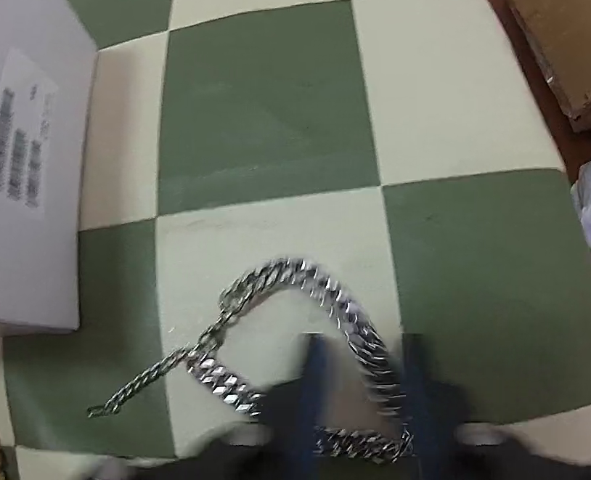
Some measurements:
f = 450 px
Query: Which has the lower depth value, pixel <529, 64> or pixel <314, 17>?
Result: Pixel <314, 17> is nearer the lens.
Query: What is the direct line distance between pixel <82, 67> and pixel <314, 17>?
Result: I'd say 9.3 centimeters.
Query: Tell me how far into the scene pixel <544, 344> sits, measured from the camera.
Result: Roughly 12.0 centimeters from the viewpoint.
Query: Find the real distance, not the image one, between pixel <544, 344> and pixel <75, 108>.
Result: It comes to 18.2 centimeters.
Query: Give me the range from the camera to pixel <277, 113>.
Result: Approximately 14.9 centimeters.
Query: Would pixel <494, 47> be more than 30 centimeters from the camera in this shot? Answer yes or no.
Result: No.
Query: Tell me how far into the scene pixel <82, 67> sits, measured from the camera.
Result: Roughly 15.4 centimeters from the viewpoint.
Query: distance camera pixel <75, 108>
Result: Maybe 15.1 centimeters.
